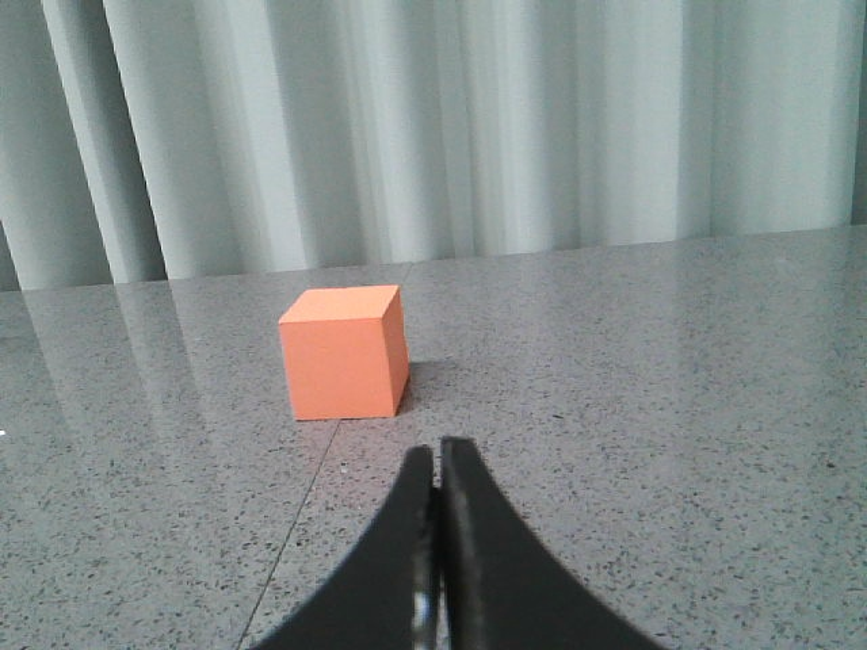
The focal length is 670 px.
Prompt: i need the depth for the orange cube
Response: 37.2cm

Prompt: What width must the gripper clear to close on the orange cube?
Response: 7.5cm

